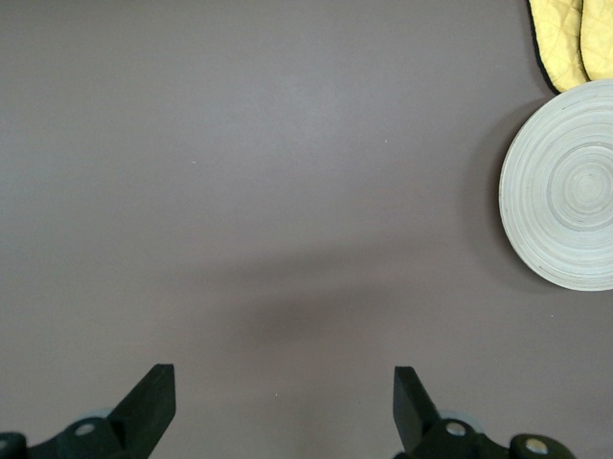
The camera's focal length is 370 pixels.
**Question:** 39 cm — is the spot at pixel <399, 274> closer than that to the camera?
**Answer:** No.

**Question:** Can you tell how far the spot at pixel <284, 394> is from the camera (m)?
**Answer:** 0.597 m.

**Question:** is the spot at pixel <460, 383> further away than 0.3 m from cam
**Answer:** Yes.

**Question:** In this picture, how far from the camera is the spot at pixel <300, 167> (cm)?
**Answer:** 53.9 cm.

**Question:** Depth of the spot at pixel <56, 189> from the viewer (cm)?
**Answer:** 54.1 cm.

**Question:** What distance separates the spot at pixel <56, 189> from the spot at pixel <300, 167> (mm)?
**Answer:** 359 mm.

